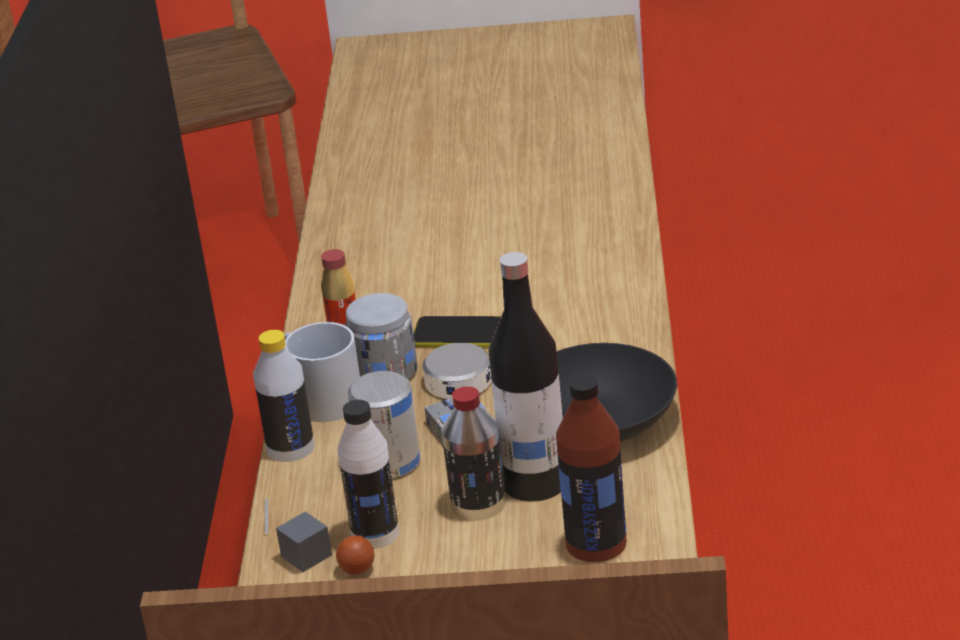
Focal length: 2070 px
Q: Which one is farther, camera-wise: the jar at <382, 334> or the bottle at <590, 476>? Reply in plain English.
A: Of the jar at <382, 334> and the bottle at <590, 476>, the more remote from the camera is the jar.
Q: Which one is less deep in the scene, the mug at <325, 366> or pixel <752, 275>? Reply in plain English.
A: Out of the mug at <325, 366> and pixel <752, 275>, closest to the camera is the mug at <325, 366>.
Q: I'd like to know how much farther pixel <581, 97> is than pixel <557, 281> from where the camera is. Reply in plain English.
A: Behind pixel <557, 281>, at a greater camera distance, sits pixel <581, 97>, by 47 centimeters.
